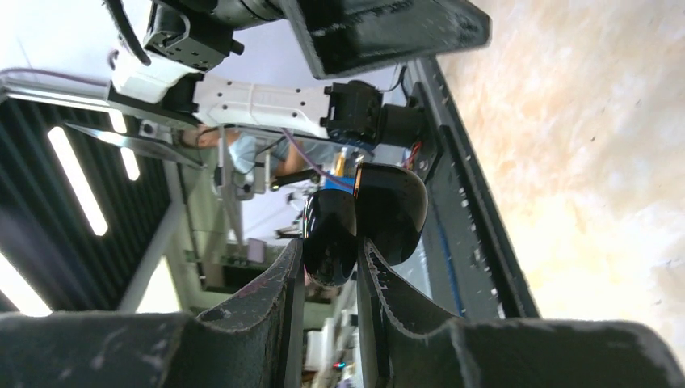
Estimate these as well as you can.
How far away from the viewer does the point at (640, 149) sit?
7.2 in
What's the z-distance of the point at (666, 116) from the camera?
6.8 in
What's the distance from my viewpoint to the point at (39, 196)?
100.5 in
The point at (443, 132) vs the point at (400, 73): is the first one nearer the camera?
yes
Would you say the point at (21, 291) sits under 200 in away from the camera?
yes
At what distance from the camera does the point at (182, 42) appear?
10.7 in
